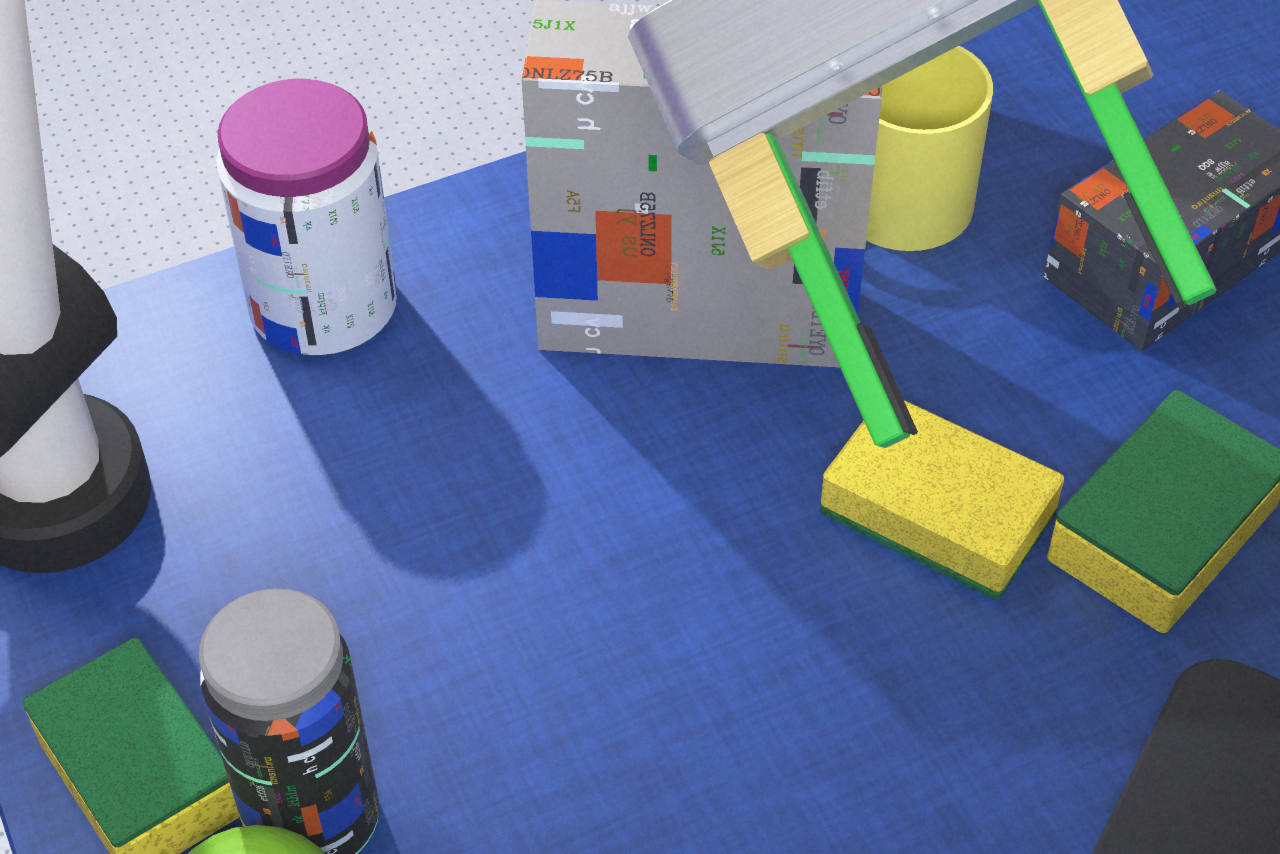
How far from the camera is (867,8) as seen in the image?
2.107ft

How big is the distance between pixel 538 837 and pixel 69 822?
0.21 m

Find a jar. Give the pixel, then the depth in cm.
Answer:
[307,215], 104.5 cm

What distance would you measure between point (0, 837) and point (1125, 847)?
1.08 metres

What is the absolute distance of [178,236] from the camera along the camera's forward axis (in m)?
2.15

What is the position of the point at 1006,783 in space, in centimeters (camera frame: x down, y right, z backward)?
(16.2, 16.7, -96.4)

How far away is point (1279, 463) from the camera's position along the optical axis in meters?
1.03

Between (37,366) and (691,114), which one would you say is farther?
(37,366)

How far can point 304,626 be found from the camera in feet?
2.79

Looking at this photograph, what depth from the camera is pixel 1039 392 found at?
1.11 meters

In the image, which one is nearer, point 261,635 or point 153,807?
point 261,635

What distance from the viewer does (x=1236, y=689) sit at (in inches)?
38.74

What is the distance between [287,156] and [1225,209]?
48.4 centimetres

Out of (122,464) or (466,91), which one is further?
(466,91)

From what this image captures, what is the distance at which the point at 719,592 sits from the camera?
3.387ft

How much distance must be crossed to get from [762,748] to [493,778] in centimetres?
12.4

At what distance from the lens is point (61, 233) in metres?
2.16

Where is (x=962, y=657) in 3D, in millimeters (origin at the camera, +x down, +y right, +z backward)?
(110, 153, -1008)
